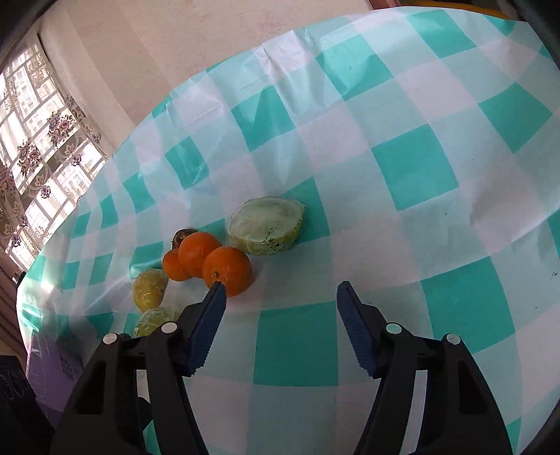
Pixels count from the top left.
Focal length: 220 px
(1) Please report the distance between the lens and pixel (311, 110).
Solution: It's roughly 185 mm from the lens.
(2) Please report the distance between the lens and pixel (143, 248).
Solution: It's roughly 274 mm from the lens.
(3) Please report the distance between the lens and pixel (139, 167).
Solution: It's roughly 253 mm from the lens.
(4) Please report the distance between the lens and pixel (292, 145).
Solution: It's roughly 200 mm from the lens.
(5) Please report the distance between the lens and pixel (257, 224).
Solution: It's roughly 162 mm from the lens.
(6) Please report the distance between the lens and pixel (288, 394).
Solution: It's roughly 103 mm from the lens.
